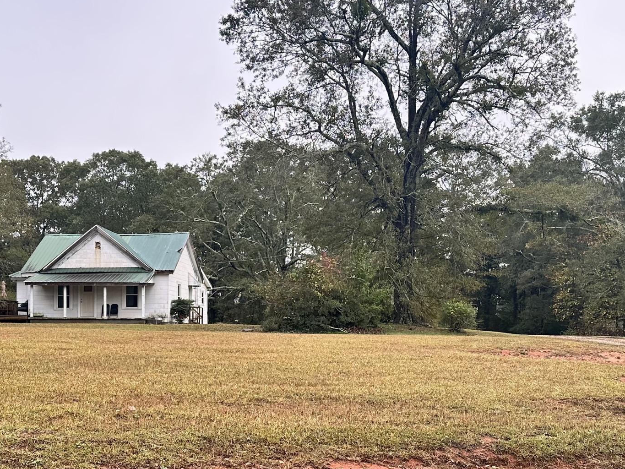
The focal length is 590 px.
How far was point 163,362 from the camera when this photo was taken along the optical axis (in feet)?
26.7

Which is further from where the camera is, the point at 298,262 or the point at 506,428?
the point at 298,262

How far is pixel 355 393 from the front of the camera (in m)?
6.02

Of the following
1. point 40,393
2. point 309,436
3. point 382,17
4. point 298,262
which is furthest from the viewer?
point 298,262

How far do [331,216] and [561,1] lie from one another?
1033 centimetres

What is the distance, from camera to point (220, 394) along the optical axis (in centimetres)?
559

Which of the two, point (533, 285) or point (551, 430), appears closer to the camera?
point (551, 430)

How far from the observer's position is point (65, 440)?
359 centimetres

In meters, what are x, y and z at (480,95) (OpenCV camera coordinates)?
(5.90, -4.77, 24.10)

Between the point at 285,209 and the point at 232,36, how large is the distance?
14537 mm

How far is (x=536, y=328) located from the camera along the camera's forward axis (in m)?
37.7

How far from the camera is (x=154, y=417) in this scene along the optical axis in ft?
14.5

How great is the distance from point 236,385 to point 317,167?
19.3m

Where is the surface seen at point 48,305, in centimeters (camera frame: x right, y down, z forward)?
(-1433, 384, 3042)

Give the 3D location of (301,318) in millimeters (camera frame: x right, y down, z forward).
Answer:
(-448, 2935, 20176)

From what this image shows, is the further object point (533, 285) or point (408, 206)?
point (533, 285)

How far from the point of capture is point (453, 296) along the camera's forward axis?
84.2 ft

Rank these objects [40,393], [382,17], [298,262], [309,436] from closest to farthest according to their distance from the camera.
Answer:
[309,436]
[40,393]
[382,17]
[298,262]

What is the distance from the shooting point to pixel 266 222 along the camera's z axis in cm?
3771

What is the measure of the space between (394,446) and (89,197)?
4692 cm

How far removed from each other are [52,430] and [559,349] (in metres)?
11.3

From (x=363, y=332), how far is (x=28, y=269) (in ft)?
67.7

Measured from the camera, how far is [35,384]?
5690mm
